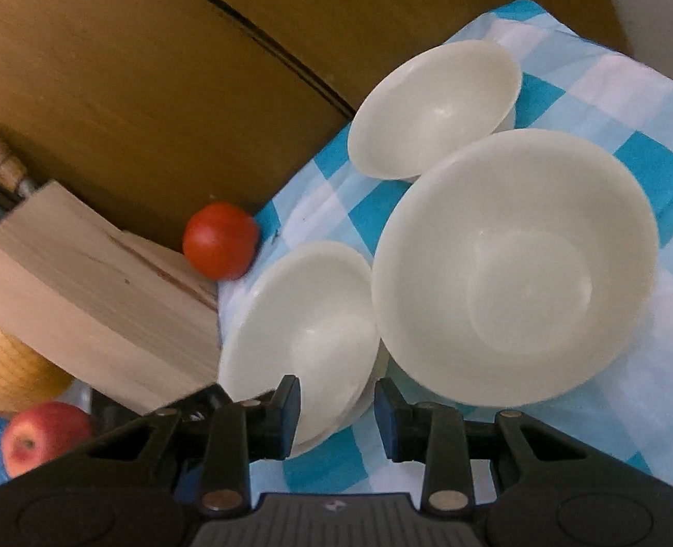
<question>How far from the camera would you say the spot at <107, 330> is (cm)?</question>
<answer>Around 22.9 centimeters.</answer>
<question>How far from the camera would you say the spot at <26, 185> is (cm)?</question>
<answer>Around 23.6 centimeters.</answer>
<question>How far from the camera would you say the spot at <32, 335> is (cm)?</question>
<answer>Around 21.9 centimeters.</answer>
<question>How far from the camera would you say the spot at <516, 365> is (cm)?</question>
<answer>Around 13.1 centimeters.</answer>
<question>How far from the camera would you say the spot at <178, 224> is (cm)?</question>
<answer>Around 35.7 centimeters.</answer>
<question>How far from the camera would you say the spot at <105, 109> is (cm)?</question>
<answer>Around 26.4 centimeters.</answer>
